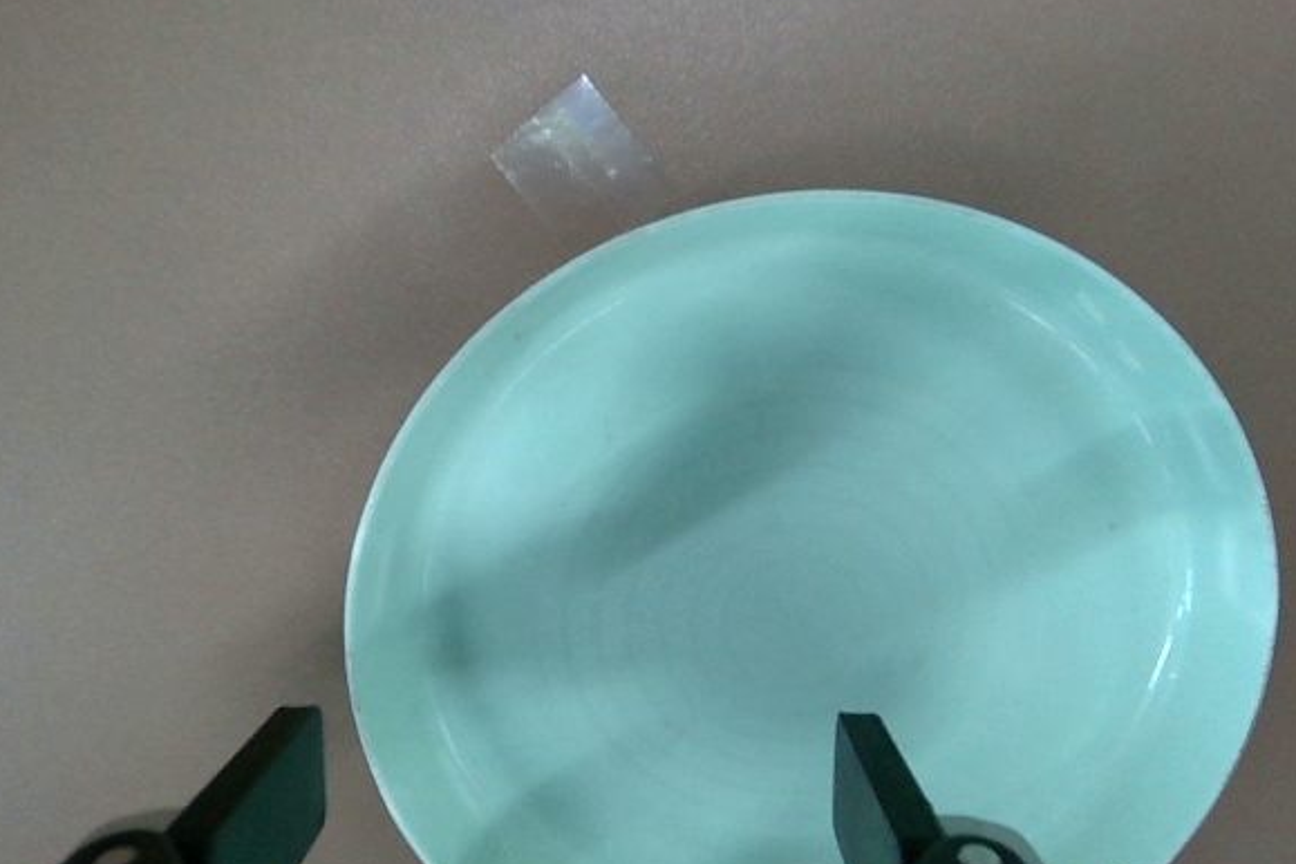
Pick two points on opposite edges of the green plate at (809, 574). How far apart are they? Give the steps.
Physical span ≈ 17.8 cm
Edges: (352, 560), (1276, 560)
Span in pixels = 1276 - 352 = 924 px
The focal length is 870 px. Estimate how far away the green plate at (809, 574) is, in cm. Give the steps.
Distance from the camera = focal length * physical span / span in pixels = 870 * 17.8 / 924 = 16.8 cm
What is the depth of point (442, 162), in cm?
16.4
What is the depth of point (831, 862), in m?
0.191
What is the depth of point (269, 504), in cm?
18.1
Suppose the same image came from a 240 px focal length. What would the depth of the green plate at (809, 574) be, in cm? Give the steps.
Distance from the camera = focal length * physical span / span in pixels = 240 * 17.8 / 924 = 4.6 cm
